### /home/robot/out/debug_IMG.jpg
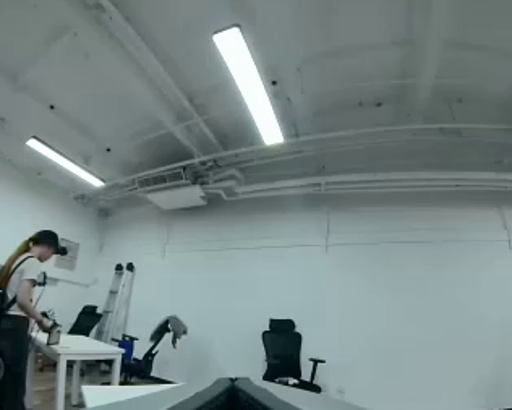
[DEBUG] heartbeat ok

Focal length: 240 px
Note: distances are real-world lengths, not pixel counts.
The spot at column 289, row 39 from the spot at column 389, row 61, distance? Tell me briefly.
It's about 107 cm.
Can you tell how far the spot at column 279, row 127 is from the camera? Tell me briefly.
220 cm or so.
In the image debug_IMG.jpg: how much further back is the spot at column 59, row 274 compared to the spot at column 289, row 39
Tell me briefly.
Roughly 87 cm farther from the camera.
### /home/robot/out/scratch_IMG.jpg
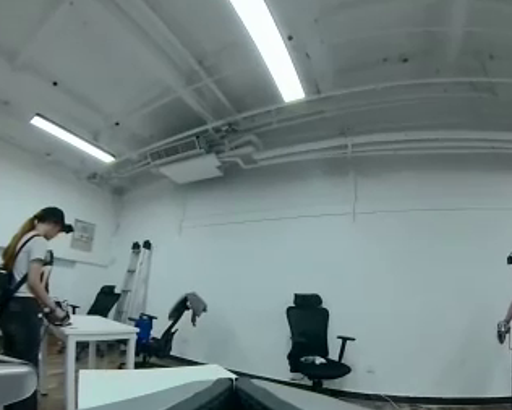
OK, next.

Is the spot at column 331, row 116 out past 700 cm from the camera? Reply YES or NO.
NO.
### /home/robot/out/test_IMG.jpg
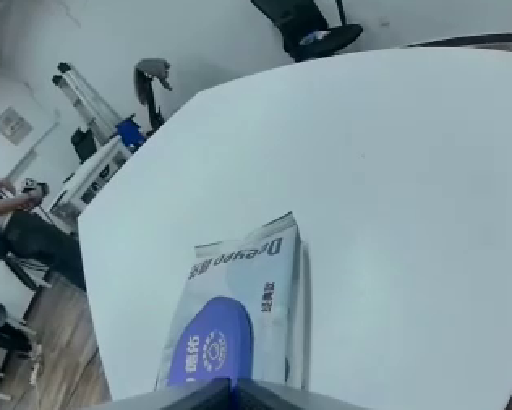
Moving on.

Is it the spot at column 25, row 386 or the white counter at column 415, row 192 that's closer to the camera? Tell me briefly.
Closer: the white counter at column 415, row 192
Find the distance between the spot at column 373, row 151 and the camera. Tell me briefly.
Roughly 23 cm.
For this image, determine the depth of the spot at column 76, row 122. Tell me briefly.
Approximately 319 cm.
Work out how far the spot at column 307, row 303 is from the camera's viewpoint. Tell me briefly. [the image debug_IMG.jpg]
The depth is 273 cm.
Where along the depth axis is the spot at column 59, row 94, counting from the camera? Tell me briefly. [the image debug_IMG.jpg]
Its depth is about 233 cm.
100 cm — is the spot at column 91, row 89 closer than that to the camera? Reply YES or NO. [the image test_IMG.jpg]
NO.
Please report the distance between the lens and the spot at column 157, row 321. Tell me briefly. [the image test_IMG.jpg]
21 cm from the camera.
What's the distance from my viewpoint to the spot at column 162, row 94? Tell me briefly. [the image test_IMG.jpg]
It's about 279 cm away.
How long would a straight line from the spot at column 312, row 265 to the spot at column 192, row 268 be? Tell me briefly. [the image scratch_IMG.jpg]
I get 167 cm.
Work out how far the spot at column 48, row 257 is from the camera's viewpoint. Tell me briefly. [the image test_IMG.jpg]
118 cm.
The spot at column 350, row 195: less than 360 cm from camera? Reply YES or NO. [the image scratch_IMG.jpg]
YES.
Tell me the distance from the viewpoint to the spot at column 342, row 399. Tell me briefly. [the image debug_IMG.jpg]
I'd estimate 212 cm.
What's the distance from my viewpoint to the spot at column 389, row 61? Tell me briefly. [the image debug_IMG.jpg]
That's 234 cm.
